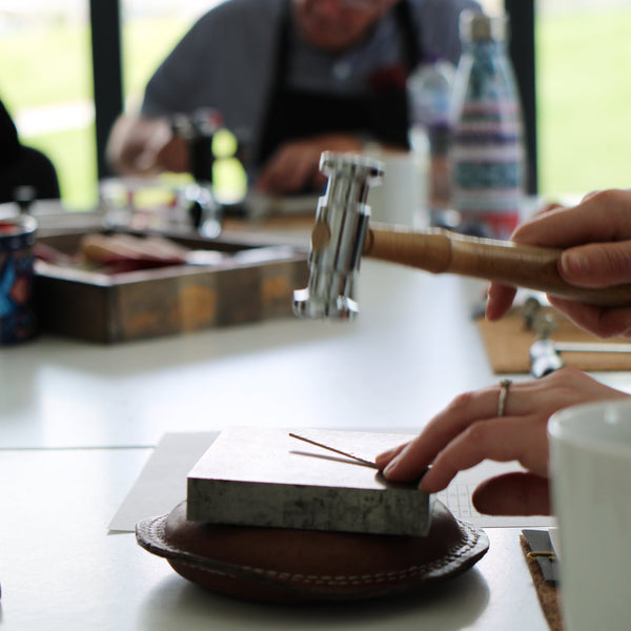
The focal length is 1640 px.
Q1. Give me the range from the camera to the spot at pixel (1,404).
(a) 1.25 m (b) 0.81 m
A1. (a) 1.25 m

Q2. Give me the range from the camera to the white ceramic mug at (401,191).
(a) 0.70 m (b) 0.42 m (c) 1.15 m (d) 1.89 m
A2. (d) 1.89 m

Q3. Give me the range from the camera to the wooden box at (168,291).
(a) 3.01 m (b) 1.43 m
A3. (b) 1.43 m

Q4. Give me the range from the camera to the bottle cap at (483,26).
(a) 1.71 m (b) 1.00 m (c) 0.58 m
A4. (a) 1.71 m

Q5. Give me the range from the camera to the spot at pixel (504,144).
(a) 1.65 m (b) 3.01 m
A5. (a) 1.65 m

Q6. Give me the range from the camera to the spot at pixel (624,314).
(a) 0.31 m (b) 0.71 m (c) 1.08 m (d) 0.47 m
A6. (c) 1.08 m

Q7. Looking at this photo, what's the depth of the spot at pixel (144,499)?
(a) 0.67 m (b) 1.05 m (c) 0.43 m
A7. (b) 1.05 m

Q8. Between the white ceramic mug at (401,191) and the wooden box at (168,291), how far is it?
(a) 2.50 m (b) 0.24 m (c) 0.53 m (d) 1.15 m
A8. (c) 0.53 m

